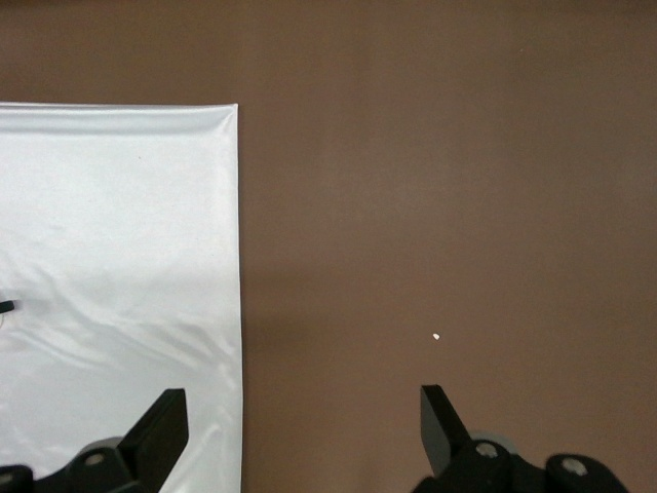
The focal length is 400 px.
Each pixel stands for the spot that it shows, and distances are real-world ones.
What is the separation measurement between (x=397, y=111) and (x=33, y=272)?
1.990 feet

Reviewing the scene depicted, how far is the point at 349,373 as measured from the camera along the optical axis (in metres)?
0.62

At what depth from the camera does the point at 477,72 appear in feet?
1.96

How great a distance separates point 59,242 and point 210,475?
1.412 ft

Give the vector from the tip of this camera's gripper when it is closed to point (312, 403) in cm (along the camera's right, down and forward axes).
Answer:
(-1.8, 18.4, 45.9)

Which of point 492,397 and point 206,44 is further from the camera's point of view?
point 492,397

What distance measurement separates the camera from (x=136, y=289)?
0.61 metres

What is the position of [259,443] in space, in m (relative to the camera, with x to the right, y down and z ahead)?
(-0.113, 0.309, 0.625)

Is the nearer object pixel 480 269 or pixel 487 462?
pixel 487 462

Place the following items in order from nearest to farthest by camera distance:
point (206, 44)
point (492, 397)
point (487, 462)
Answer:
1. point (487, 462)
2. point (206, 44)
3. point (492, 397)

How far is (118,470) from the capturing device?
0.10 metres

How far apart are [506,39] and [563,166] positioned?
212 millimetres

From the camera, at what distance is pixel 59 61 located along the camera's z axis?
1.919ft

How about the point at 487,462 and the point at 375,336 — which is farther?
the point at 375,336

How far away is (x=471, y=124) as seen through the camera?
60.3 cm

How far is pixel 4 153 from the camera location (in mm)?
588

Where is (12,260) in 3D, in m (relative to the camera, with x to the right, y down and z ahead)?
(-0.484, 0.019, 0.598)

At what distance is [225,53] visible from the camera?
589mm

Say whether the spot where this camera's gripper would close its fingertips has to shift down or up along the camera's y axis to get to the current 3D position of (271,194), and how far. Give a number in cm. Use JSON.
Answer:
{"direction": "up", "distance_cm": 14.1}

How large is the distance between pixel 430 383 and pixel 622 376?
12.22 inches

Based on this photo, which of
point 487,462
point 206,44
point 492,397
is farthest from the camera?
point 492,397

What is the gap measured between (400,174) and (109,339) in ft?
1.69

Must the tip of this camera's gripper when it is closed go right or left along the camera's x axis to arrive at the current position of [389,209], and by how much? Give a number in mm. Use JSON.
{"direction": "right", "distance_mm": 100}

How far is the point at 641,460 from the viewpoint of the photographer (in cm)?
63.9

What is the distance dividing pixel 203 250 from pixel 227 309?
0.10 m

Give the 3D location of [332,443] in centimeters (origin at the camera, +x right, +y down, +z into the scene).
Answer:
(0.2, 31.0, 62.8)

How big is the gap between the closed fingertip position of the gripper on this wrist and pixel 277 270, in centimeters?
45.2
